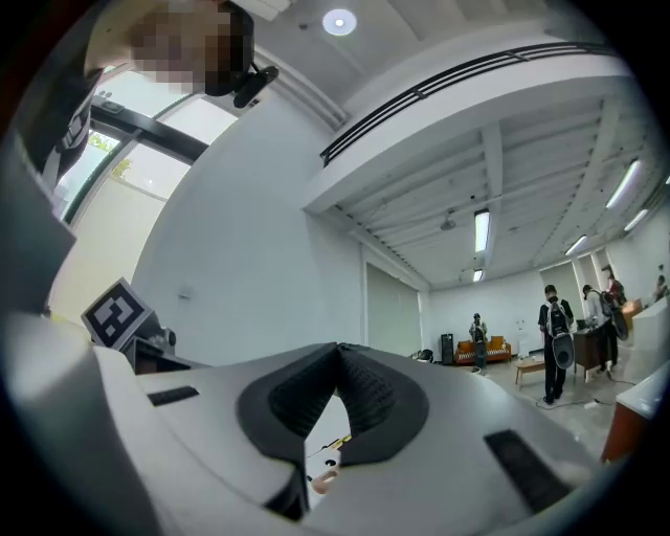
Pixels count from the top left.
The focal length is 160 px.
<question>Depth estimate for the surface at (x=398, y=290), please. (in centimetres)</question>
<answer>Approximately 373.1 centimetres.</answer>
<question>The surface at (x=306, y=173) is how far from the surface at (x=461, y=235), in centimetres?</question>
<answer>Looks like 278.8 centimetres.</answer>
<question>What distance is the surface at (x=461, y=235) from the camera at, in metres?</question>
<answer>Maybe 2.403 metres.</answer>
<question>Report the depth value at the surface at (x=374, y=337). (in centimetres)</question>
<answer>Around 252.1 centimetres.</answer>
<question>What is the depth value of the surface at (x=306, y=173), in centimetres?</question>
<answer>Somewhere near 193.8 centimetres.</answer>
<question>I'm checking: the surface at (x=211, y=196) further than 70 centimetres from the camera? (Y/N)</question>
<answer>Y</answer>
